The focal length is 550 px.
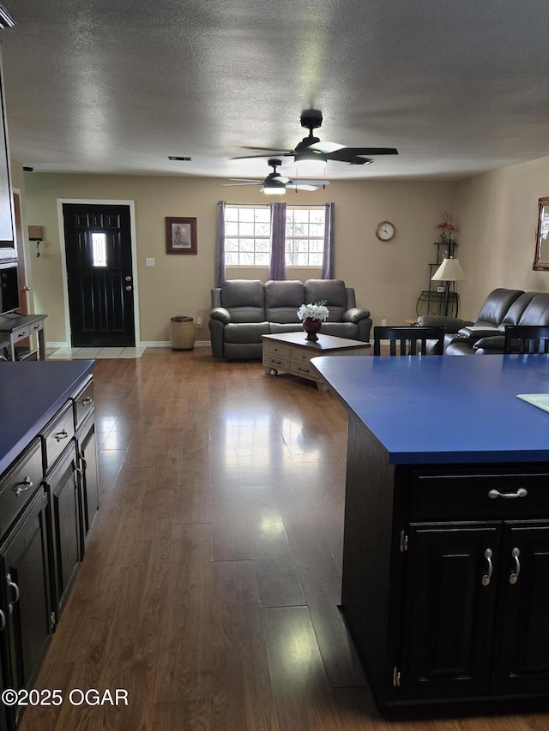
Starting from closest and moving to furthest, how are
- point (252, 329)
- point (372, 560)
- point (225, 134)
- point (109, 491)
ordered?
point (372, 560) → point (109, 491) → point (225, 134) → point (252, 329)

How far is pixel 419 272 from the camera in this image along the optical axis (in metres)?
8.56

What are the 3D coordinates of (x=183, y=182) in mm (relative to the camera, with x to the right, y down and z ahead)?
(-1320, -2640, 7953)

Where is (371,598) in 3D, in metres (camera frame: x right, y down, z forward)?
(0.32, 0.76, 1.79)

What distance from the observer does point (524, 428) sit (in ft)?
5.29

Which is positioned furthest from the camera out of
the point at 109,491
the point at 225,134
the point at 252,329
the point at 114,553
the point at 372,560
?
the point at 252,329

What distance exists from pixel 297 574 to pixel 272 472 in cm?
117

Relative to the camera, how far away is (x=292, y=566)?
2.51 metres

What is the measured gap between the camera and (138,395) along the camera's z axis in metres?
5.52

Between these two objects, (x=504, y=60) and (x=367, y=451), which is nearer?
(x=367, y=451)

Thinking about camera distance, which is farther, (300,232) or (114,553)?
(300,232)

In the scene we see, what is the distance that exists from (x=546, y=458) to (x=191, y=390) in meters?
4.60

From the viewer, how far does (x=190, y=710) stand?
170 centimetres

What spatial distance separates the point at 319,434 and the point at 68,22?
311 cm

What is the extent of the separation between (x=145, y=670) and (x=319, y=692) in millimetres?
592

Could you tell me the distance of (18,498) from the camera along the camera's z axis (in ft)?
5.08

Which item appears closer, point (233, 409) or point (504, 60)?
point (504, 60)

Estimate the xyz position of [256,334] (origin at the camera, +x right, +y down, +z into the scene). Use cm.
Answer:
(-24, -40, 720)

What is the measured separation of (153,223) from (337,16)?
5957 millimetres

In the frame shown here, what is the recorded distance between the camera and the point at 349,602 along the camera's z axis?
210 cm

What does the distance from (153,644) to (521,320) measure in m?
5.13

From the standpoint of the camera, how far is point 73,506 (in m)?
2.21

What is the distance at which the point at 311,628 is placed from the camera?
2092mm
